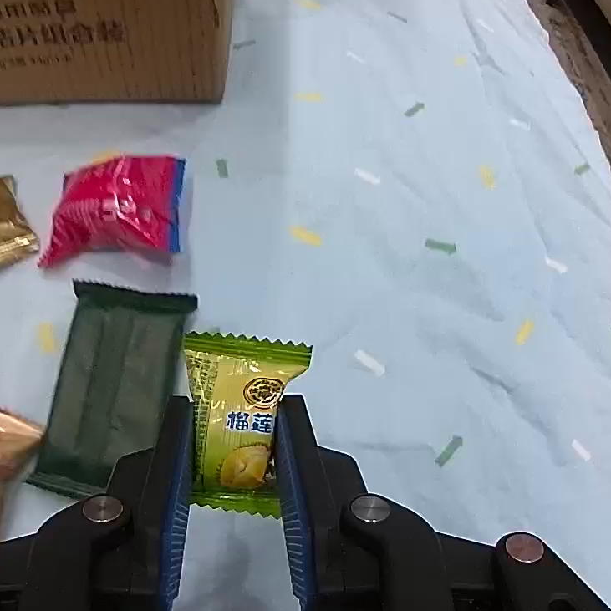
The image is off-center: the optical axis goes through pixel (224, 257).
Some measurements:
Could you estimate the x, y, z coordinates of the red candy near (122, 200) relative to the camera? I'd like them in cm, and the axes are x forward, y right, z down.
(20.7, -4.6, -3.0)
